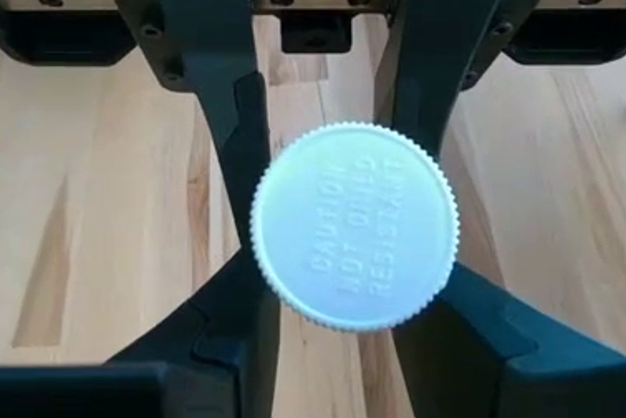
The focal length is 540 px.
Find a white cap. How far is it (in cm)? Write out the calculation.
Pixel: (351, 228)
Edges: (250, 226), (457, 226)
Apparent size = 457 - 250 = 207 px
Actual size ≈ 2.6 cm
Distance from the camera = focal length · actual size / apparent size = 540 · 2.6 / 207 = 6.8 cm
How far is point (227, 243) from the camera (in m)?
0.344
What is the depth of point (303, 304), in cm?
6.7
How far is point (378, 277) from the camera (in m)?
0.067
